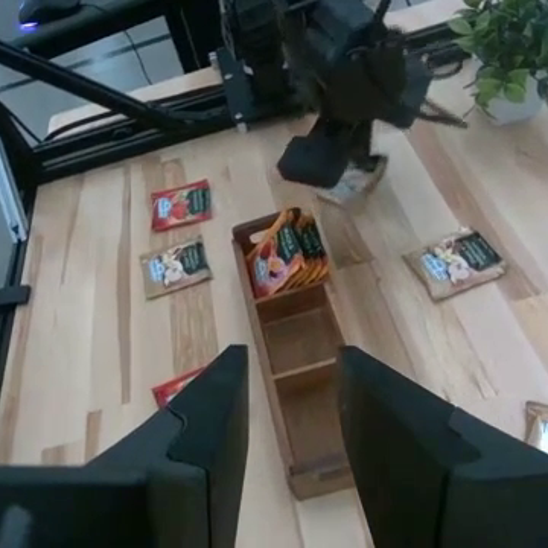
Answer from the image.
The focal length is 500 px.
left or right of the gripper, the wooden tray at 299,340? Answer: right
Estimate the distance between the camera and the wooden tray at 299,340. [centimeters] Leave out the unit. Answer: 45.2
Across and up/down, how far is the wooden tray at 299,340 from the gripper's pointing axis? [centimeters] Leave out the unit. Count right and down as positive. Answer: 3.8, 15.7
